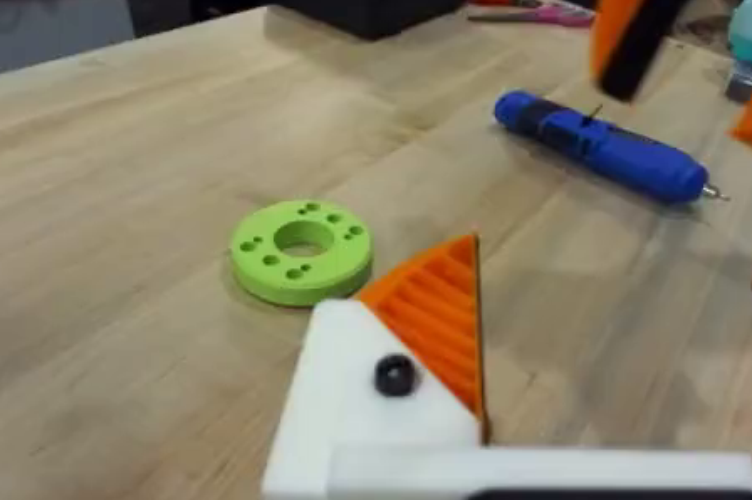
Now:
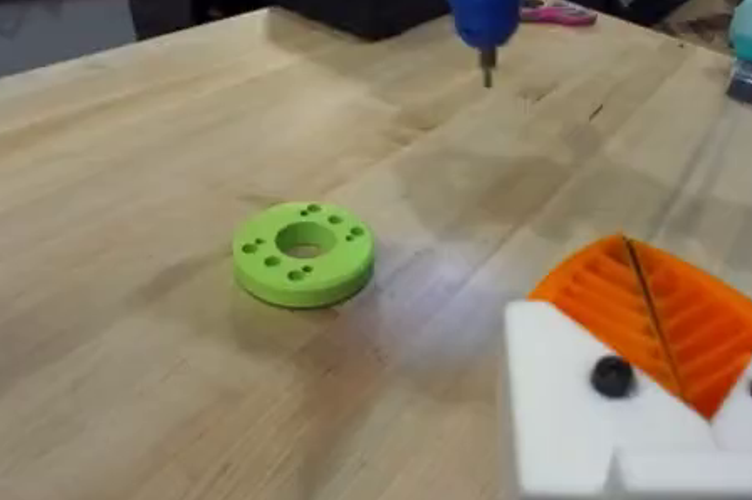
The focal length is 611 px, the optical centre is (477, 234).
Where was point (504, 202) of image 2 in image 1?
[503, 201]
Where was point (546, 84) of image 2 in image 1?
[545, 84]
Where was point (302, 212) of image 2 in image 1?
[301, 210]
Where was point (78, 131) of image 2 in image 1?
[75, 128]
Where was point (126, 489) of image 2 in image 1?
[123, 487]
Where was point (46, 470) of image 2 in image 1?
[42, 468]
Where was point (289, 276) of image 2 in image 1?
[287, 274]
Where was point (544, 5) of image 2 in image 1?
[544, 6]
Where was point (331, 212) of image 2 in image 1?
[330, 210]
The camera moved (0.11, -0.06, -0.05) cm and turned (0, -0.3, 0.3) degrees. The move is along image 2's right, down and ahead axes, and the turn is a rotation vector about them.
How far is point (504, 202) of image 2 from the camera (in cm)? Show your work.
Match in image 1: (503, 201)
Lens distortion: small
With the camera's turn undone = (503, 201) rotated by (0, 0.3, -0.3) degrees = (506, 201)
Shift in x = 506 - 504 = 2 px, too small to triangulate
Depth ≈ 50.3 cm
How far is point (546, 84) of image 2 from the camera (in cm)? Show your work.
Match in image 1: (545, 84)
Lens distortion: small
With the camera's turn undone = (545, 84) rotated by (0, 0.3, -0.3) degrees = (547, 84)
Shift in x = 547 - 546 = 1 px, too small to triangulate
Depth ≈ 70.6 cm
